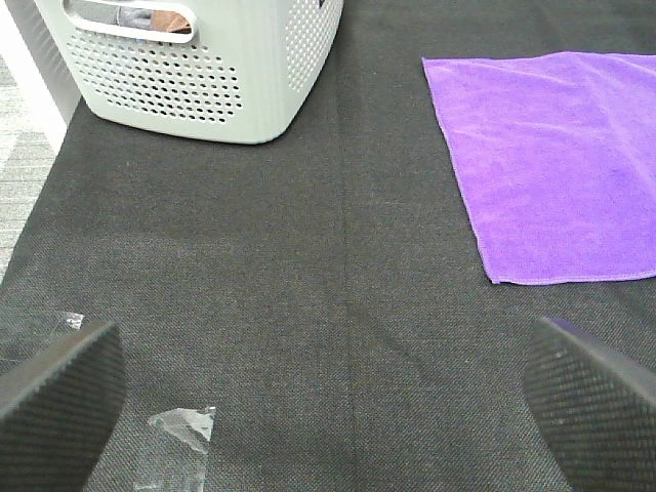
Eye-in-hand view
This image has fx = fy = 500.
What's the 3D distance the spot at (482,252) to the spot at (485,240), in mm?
14 mm
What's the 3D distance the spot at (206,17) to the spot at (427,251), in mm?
269 mm
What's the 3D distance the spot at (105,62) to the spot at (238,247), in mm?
218 mm
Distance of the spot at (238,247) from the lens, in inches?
17.6 in from the camera.
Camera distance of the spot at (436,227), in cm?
Roughly 45.8 cm from the viewpoint.
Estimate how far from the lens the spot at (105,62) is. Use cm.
Close to 47.9 cm.
